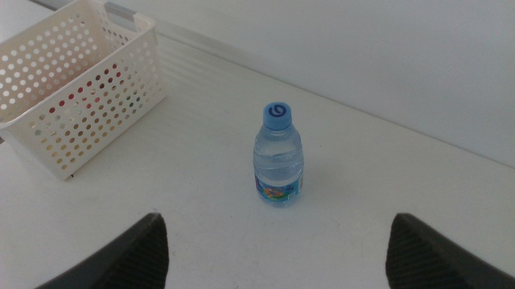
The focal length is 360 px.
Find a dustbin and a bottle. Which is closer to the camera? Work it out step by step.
Dustbin: pixel (73, 89), depth ≈ 48.9 cm
Bottle: pixel (279, 156), depth ≈ 42.4 cm
Depths: 42.4 < 48.9
Closer: bottle
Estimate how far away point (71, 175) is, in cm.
57.2
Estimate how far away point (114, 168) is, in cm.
57.7
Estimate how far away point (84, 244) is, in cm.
50.1
